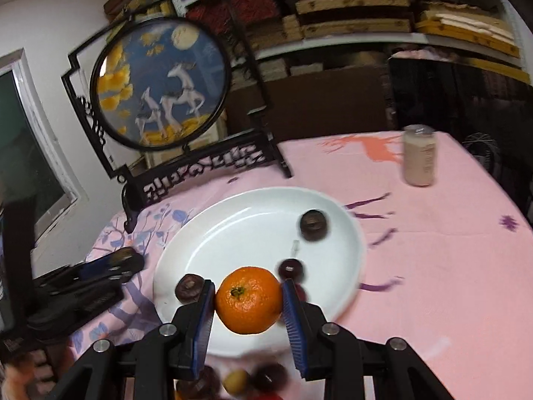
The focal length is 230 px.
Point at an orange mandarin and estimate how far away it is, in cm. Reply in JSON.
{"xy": [249, 305], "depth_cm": 11.0}
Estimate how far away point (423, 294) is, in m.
0.178
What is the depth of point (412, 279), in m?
0.196
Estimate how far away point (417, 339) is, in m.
0.149
